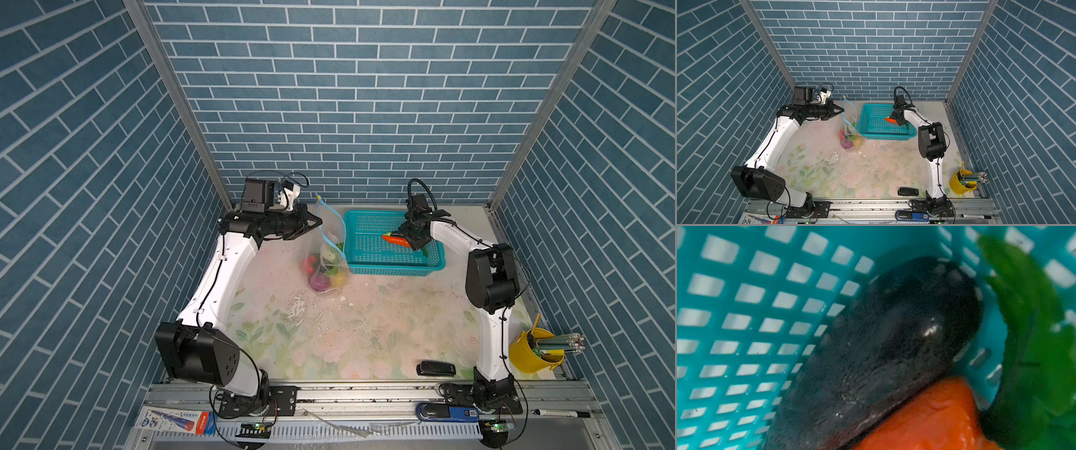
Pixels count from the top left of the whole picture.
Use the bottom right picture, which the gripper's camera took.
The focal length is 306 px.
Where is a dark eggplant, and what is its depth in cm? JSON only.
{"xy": [878, 359], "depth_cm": 10.4}
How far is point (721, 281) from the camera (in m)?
0.086
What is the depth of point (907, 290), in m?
0.100
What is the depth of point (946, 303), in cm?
9.8
